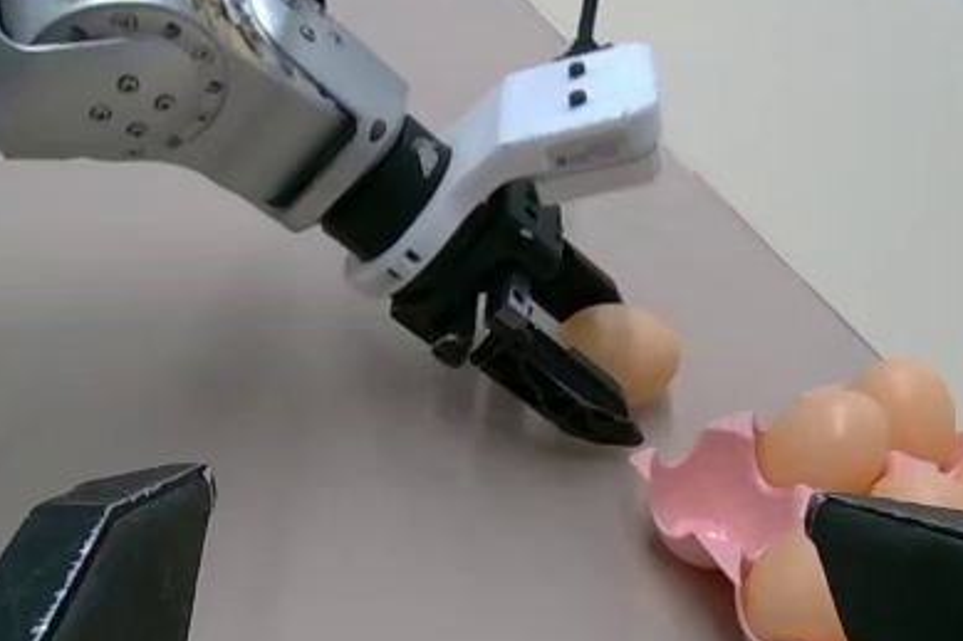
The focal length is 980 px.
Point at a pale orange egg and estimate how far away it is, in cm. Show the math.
Location: (914, 397)
Edge pixels: (886, 362), (947, 460)
Apparent size = √((947 - 886)² + (460 - 362)²) = 115 px
Actual size ≈ 4.2 cm
Distance from the camera = focal length · actual size / apparent size = 980 · 4.2 / 115 = 35.8 cm
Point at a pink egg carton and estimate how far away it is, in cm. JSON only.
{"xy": [716, 508], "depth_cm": 33.2}
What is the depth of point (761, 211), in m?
0.49
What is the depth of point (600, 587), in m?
0.32
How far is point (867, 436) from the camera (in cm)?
32.8
